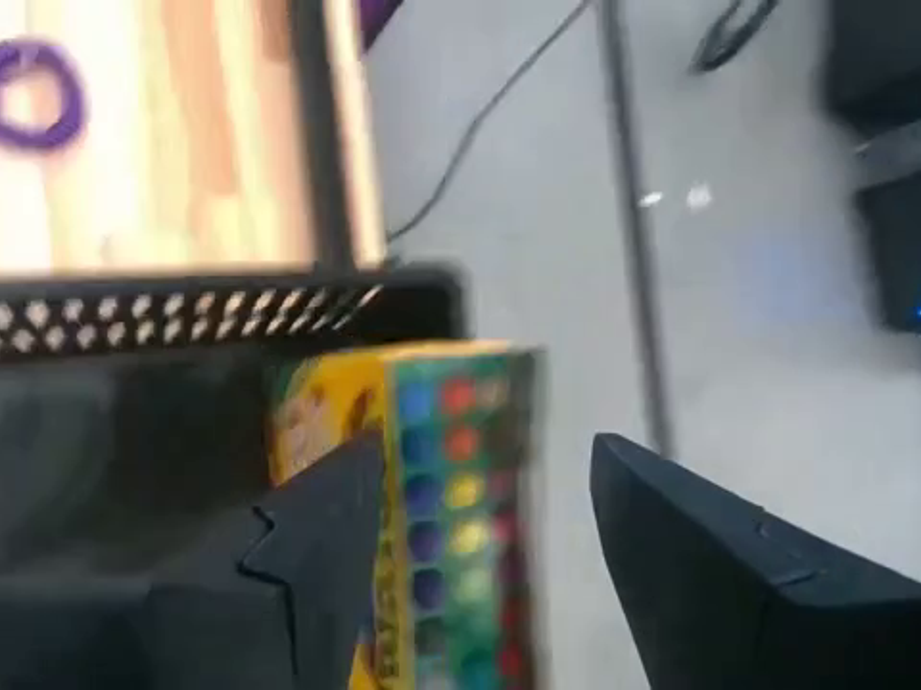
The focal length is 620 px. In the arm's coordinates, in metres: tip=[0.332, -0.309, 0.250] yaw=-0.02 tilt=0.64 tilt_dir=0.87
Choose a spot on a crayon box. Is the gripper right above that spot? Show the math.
Crayon box: pixel (415, 508)
Spot straight below the gripper: (499, 453)
Error right in the picture ≈ -0.016 m
Error up in the picture ≈ -0.009 m
Picture right, in the arm's axes = (cos(yaw), sin(yaw)) = (cos(-0.02), sin(-0.02)) = (1.000, -0.020)
Picture up, in the arm's axes = (-sin(yaw), cos(yaw)) = (0.020, 1.000)
Move = error right × picture right + error up × picture up = -0.016 × (1.000, -0.020) + (-0.009) × (0.020, 1.000) = (-0.016, -0.009) m
New position = tip + move = (0.332, -0.309) + (-0.016, -0.009) = (0.316, -0.318) m
Length of the move = √((-0.016)² + (-0.009)²) = 0.018 m
Lined up (within 0.02 m)? 0.018 < 0.02, so yes
